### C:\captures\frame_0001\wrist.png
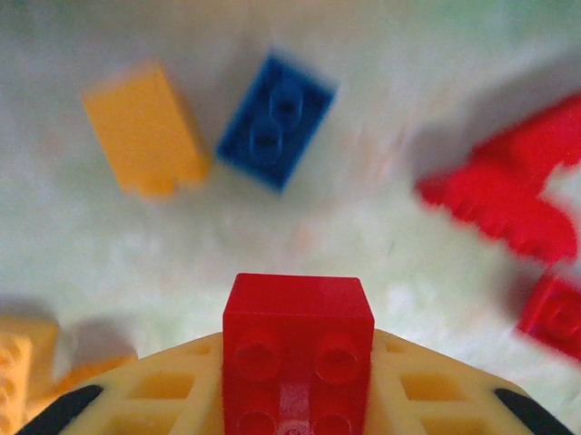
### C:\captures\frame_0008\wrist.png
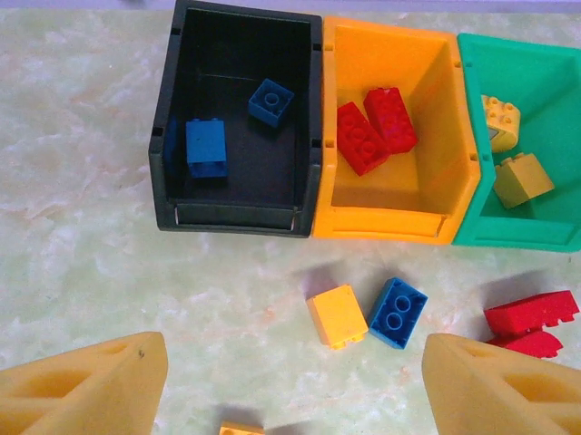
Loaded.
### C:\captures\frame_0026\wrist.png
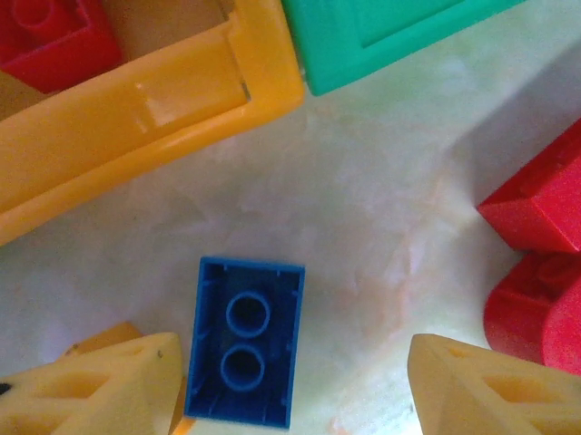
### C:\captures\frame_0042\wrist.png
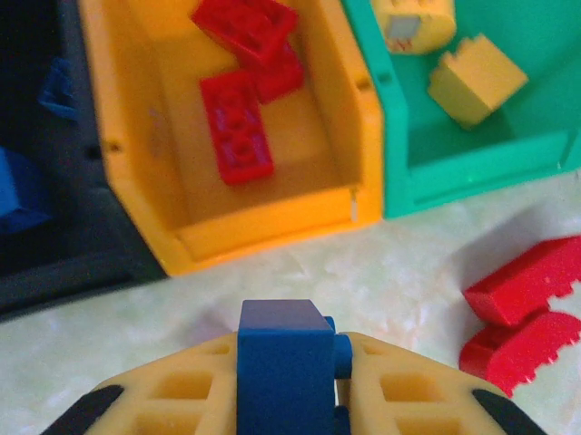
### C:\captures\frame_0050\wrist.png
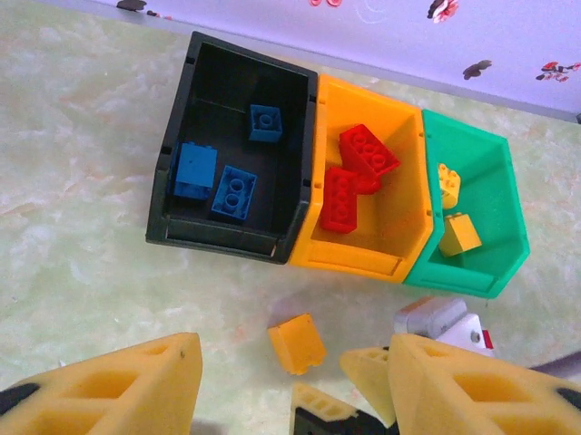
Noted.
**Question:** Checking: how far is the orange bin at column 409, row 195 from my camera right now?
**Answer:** 35.3 cm

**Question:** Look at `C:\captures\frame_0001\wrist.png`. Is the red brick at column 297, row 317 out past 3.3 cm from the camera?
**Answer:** Yes

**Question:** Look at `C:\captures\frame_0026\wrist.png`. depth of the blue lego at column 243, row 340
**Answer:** 11.5 cm

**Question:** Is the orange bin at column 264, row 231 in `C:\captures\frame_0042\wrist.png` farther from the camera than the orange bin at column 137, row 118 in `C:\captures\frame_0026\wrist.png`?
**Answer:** Yes

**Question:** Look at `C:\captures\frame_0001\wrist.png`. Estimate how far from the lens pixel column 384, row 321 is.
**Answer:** 17.3 cm

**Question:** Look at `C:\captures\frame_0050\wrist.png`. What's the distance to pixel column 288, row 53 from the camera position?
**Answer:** 46.1 cm

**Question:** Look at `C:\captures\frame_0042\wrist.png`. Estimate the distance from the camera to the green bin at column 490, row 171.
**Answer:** 19.2 cm

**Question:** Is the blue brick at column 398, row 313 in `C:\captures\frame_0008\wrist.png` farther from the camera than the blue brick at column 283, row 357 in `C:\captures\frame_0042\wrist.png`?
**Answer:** Yes

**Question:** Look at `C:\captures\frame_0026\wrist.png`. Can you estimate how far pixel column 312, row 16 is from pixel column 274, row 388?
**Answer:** 10.5 cm

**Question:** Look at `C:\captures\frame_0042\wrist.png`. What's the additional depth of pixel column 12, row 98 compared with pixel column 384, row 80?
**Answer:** 8.6 cm

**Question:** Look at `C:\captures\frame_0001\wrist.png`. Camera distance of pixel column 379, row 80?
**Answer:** 16.5 cm

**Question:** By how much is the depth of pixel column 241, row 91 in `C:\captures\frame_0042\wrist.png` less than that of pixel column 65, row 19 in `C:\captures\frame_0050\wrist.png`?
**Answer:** 14.1 cm

